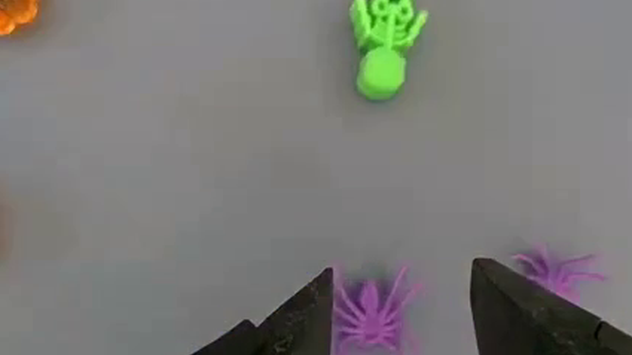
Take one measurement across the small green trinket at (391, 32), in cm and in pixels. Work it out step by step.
True size ≈ 1.8 cm
Endpoints: (351, 18), (414, 41)
Apparent size = √((414 - 351)² + (41 - 18)²) = 67 px
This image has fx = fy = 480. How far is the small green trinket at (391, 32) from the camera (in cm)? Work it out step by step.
Distance = focal length × true size / apparent size = 480 × 1.8 / 67 = 12.9 cm
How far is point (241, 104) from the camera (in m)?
0.128
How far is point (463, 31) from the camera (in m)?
0.141
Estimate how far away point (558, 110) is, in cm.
14.7
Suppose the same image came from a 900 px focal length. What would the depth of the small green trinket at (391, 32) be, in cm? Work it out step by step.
Distance = focal length × true size / apparent size = 900 × 1.8 / 67 = 24.2 cm
